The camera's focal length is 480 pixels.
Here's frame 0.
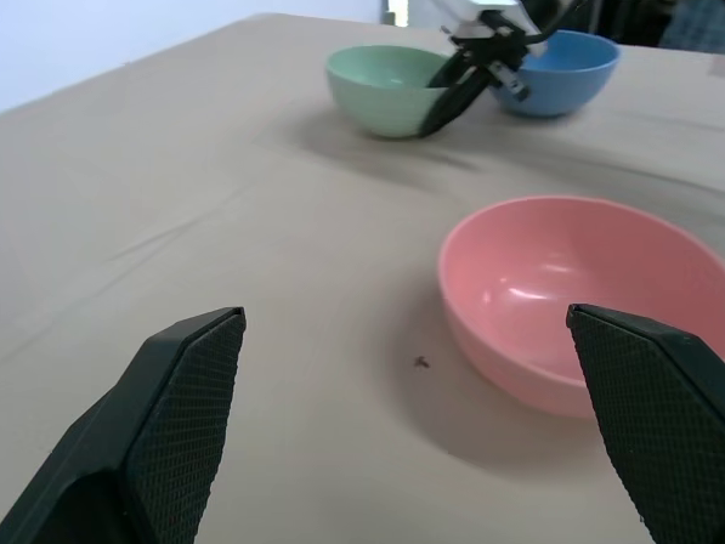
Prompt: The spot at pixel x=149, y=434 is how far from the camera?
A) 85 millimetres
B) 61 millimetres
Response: B) 61 millimetres

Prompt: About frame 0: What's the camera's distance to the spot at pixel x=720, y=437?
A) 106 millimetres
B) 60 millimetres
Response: B) 60 millimetres

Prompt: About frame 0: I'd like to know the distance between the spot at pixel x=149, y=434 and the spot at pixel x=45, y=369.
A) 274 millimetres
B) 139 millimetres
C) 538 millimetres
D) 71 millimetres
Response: A) 274 millimetres

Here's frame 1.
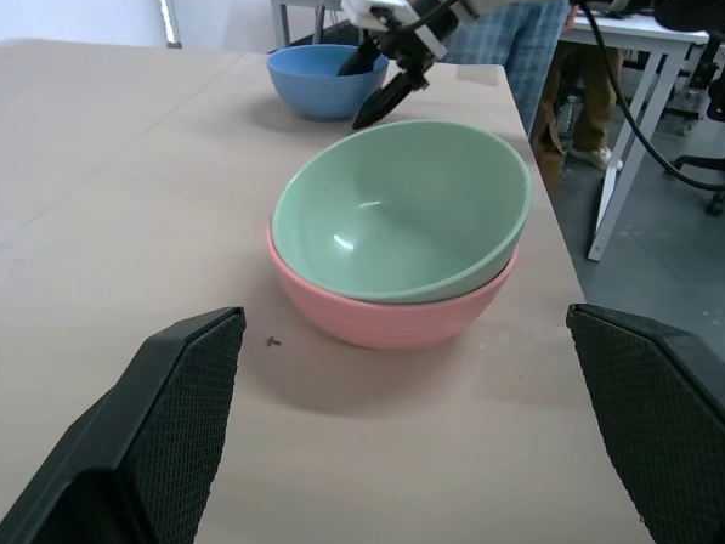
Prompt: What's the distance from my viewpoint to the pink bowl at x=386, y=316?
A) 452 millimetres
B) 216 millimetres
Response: B) 216 millimetres

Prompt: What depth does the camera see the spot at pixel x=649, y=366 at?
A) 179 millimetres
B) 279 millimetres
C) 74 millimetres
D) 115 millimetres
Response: C) 74 millimetres

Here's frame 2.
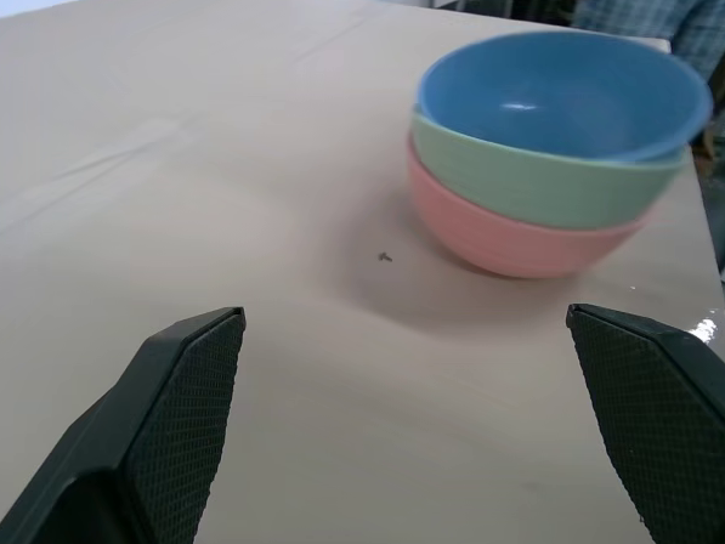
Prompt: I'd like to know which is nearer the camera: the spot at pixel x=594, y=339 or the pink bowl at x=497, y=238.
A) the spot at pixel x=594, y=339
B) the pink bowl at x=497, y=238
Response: A) the spot at pixel x=594, y=339

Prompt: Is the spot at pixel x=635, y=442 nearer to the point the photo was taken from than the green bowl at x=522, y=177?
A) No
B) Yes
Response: B) Yes

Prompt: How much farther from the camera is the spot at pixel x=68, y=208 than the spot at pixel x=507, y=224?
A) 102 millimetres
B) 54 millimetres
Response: A) 102 millimetres

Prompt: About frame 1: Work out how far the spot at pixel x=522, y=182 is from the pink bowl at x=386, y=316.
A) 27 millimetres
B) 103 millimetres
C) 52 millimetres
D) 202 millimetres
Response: B) 103 millimetres

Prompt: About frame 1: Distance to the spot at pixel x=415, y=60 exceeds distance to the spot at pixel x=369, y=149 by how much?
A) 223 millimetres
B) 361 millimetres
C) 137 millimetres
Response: C) 137 millimetres

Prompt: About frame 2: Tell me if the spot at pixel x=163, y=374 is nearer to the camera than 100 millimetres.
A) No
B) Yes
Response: B) Yes

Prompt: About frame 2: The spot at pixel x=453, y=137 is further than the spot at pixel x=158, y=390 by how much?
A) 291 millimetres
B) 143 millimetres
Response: B) 143 millimetres

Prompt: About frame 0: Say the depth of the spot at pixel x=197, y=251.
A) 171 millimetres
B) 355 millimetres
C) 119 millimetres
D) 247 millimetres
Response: B) 355 millimetres

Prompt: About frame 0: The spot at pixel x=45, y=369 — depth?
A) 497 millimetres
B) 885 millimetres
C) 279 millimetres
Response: C) 279 millimetres

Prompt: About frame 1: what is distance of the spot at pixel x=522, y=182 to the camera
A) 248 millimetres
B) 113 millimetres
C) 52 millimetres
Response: A) 248 millimetres

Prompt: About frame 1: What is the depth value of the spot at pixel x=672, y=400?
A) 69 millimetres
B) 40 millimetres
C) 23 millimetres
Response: A) 69 millimetres

